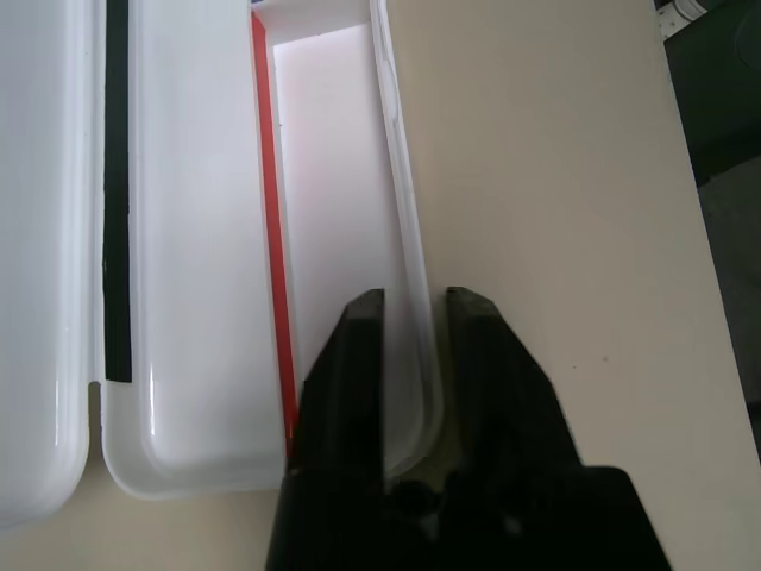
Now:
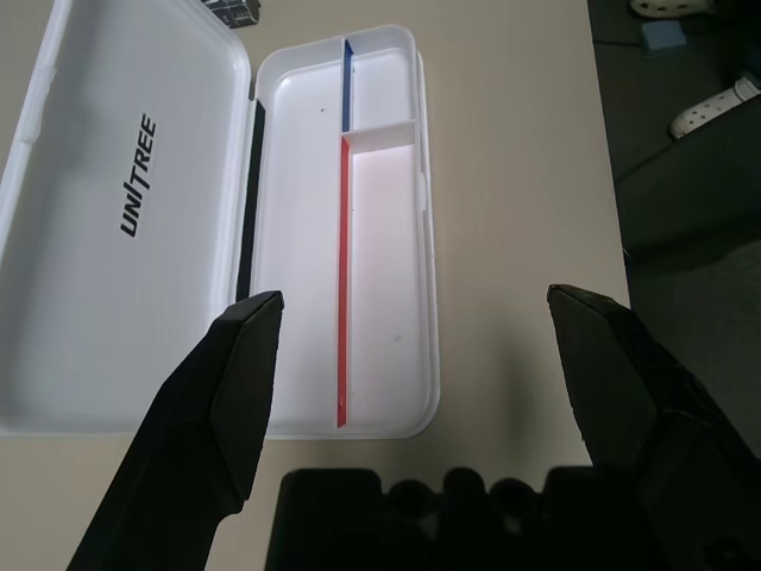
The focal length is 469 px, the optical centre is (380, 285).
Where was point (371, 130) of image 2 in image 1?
[298, 1]
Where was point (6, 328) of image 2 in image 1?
out of view
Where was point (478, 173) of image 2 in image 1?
[465, 58]
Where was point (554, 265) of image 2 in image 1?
[592, 188]
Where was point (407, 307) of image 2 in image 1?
[378, 266]
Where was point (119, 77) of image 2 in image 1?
out of view
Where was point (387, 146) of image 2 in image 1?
[324, 25]
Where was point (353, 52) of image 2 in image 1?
out of view
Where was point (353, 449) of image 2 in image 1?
hidden
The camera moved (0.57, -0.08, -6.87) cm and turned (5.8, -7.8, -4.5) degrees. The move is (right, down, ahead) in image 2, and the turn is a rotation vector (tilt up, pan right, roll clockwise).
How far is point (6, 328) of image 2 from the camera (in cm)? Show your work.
Same point in image 1: out of view, so can't triangulate
Estimated depth ≈ 13.0 cm
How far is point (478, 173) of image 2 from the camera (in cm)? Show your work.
Same point in image 1: (465, 58)
Lens distortion: small
With the camera's turn undone = (465, 58) rotated by (-5.8, 7.8, 4.5) degrees = (544, 117)
Disparity in x = 544 − 478 = 66 px
Pixels from centre = 544 − 380 = 164 px
Depth = (focal length × move right − pixels from centre × move ahead) ÷ disparity = (469 × 0.57 − 164 × (-6.87)) ÷ 66 = (267.33 − (-1126.68)) ÷ 66 = 1394.01 ÷ 66 = 21.1 cm
